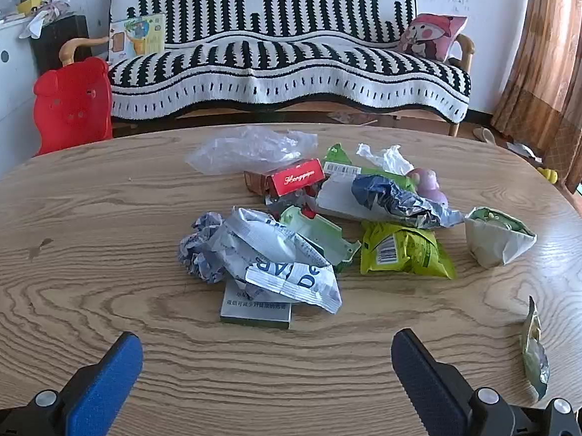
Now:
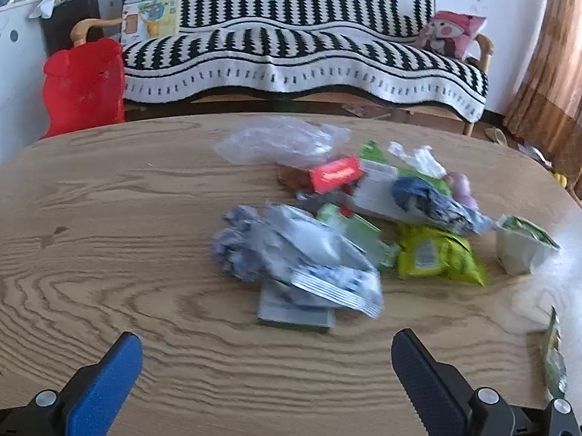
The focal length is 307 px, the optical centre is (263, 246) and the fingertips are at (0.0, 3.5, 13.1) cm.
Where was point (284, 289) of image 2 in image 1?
[242, 287]
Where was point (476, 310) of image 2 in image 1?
[446, 304]
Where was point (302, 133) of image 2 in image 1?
[268, 141]
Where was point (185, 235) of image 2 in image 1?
[158, 242]
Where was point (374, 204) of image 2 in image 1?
[336, 204]
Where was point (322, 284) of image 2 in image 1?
[276, 280]
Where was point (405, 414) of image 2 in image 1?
[367, 407]
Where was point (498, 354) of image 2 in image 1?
[471, 347]
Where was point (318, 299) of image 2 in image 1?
[274, 295]
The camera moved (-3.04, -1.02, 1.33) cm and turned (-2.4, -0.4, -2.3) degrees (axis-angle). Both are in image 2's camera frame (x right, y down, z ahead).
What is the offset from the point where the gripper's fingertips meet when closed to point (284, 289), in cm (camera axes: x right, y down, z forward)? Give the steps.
Same point in image 1: (242, 287)
Lens distortion: small
Corrected for the turn = (242, 287) rotated by (2.4, 0.4, 2.3) degrees = (243, 273)
Parallax in x = 243 - 284 = -41 px
Pixels from centre = 243 - 263 = -20 px
Depth = (focal length * move right - pixels from centre * move ahead) / parallax = (307 * (-3.04) - (-20) * 1.33) / (-41) = (-933.28 - (-26.6)) / (-41) = -906.68 / (-41) = 22.1 cm
Right of the camera = (x - centre x) * depth / focal length = (284 - 263) * 22.1 / 307 = 1.5 cm
Down from the camera = (y - centre y) * depth / focal length = (289 - 246) * 22.1 / 307 = 3.1 cm
Offset = (right, down, depth) - fingertips = (1.5, 3.1, 22.1) - (0.0, 3.5, 13.1) = (1.5, -0.4, 9.0) cm
Between the fingers? no
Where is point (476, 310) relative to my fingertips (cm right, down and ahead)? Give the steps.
Same point in image 1: (446, 304)
Lens distortion: too large to triangulate
Depth ~ 23.4 cm
Right of the camera ~ 20.2 cm
Down from the camera ~ 6.1 cm
Offset = (right, down, depth) - fingertips = (20.2, 6.1, 23.4) - (0.0, 3.5, 13.1) = (20.2, 2.6, 10.3) cm
Between the fingers? no
